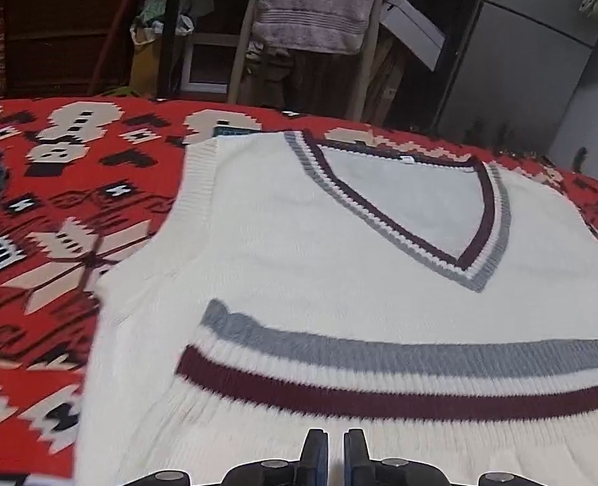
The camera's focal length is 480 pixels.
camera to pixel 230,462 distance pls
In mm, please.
165 mm
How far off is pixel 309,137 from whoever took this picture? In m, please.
0.407 m
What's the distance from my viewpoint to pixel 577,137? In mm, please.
1648 mm
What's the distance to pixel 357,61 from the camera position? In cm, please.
123.7 cm
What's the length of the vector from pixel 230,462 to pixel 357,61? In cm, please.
123.0 cm
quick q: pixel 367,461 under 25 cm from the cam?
Yes
